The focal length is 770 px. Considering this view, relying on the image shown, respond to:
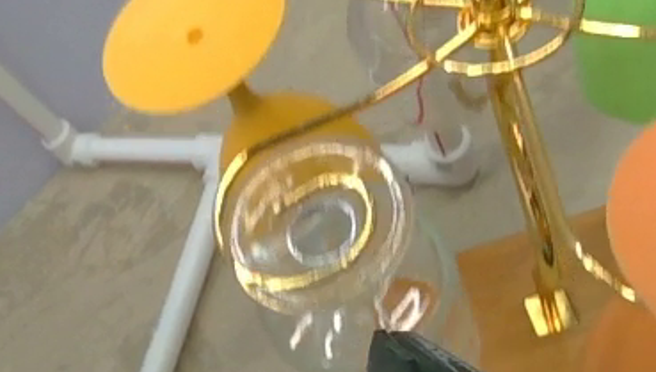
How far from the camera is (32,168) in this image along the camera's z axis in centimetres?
72.7

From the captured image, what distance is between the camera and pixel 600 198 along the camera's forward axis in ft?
1.89

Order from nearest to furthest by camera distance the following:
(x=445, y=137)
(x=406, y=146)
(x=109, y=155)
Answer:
(x=445, y=137), (x=406, y=146), (x=109, y=155)

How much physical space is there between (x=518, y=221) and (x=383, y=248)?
0.38m

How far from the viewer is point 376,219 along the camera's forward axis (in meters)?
0.22

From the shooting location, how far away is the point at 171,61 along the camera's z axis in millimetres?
264

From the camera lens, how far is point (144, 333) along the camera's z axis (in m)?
0.62

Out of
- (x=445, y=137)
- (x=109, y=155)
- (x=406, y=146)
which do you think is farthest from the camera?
(x=109, y=155)

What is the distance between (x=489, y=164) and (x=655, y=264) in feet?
1.36

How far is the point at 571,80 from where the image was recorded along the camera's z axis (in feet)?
2.06

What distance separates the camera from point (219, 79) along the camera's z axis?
0.25 m

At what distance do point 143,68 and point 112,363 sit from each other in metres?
0.42

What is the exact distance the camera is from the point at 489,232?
0.58 m

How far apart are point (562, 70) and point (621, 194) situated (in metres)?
0.45

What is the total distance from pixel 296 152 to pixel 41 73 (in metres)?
0.53

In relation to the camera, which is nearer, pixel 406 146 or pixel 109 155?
pixel 406 146

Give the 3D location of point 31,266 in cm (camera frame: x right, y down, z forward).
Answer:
(-28.5, 7.7, 69.7)

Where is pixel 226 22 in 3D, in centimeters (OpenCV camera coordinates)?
(-3.6, -5.8, 26.7)

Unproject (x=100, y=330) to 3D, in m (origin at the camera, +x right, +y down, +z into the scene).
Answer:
(-0.197, 0.125, 0.638)

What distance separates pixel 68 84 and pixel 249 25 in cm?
50.4

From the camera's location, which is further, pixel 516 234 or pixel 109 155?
pixel 109 155

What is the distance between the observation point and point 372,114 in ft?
2.19
